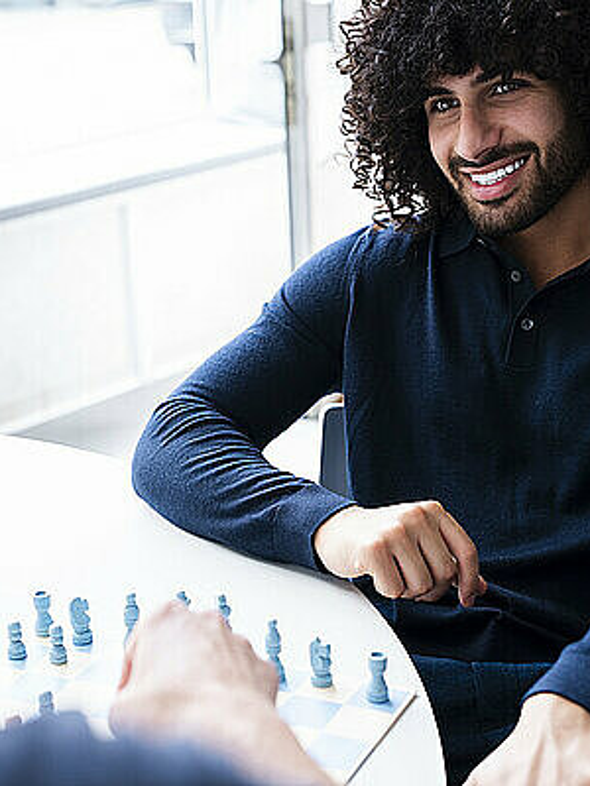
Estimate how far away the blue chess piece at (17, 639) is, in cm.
113.1
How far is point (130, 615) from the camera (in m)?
1.181
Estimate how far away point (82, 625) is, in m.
1.155
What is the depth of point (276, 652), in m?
1.111
